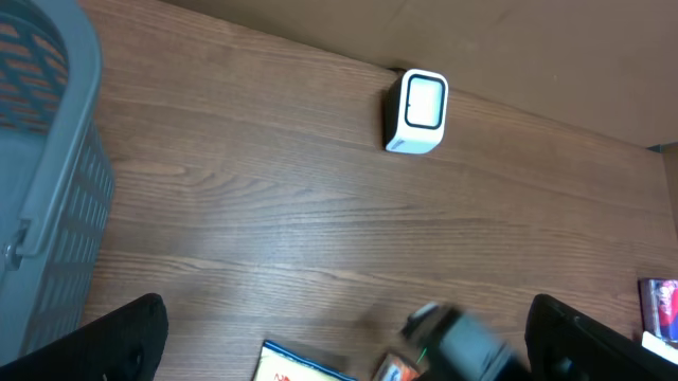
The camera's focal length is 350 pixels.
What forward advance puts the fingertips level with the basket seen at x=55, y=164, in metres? 0.116 meters more.
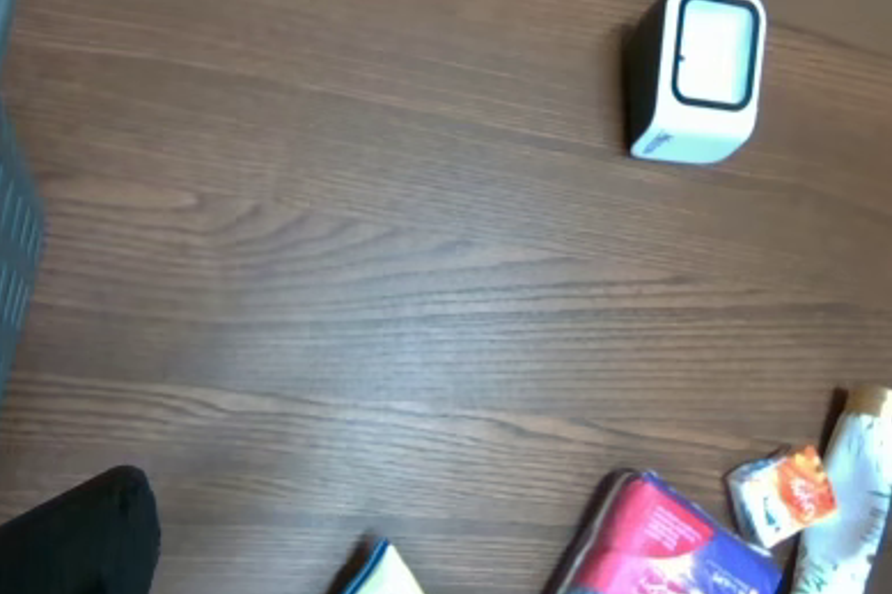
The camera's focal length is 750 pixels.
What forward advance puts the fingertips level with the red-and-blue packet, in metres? 0.261 meters more.
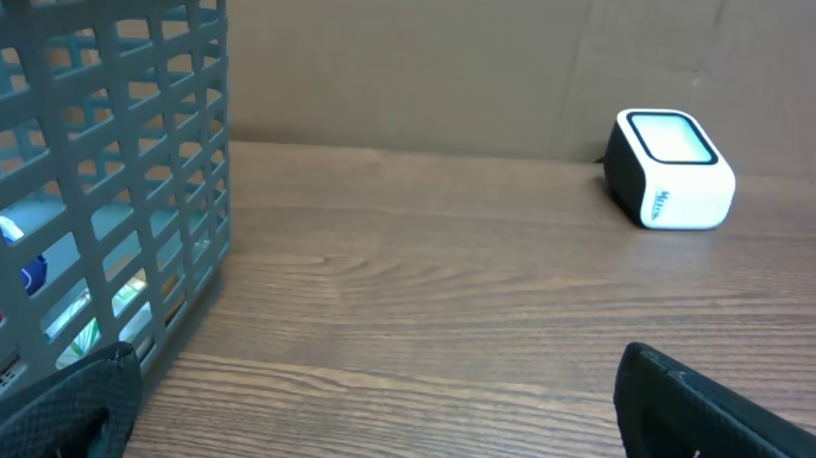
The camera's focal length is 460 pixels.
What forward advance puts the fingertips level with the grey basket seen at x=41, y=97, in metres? 0.082 meters more.
